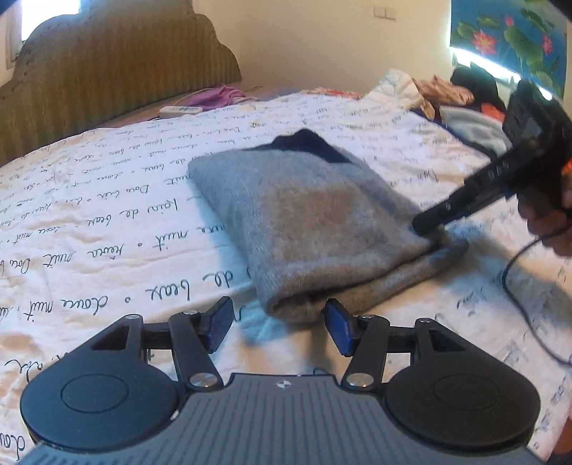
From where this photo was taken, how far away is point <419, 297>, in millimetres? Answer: In this image, the depth of point <419, 297> is roughly 190 millimetres.
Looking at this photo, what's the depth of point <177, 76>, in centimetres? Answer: Along the camera's viewing axis, point <177, 76> is 124.5 centimetres out.
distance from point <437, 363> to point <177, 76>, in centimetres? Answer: The direct distance between point <437, 363> and point <177, 76> works out to 167.3 centimetres.
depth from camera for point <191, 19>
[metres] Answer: The estimated depth of point <191, 19> from the camera is 1.140 metres.
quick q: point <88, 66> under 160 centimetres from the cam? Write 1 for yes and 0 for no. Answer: 1
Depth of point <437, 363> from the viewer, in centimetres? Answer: Seen from the camera, point <437, 363> lies at a depth of 6.1 centimetres.
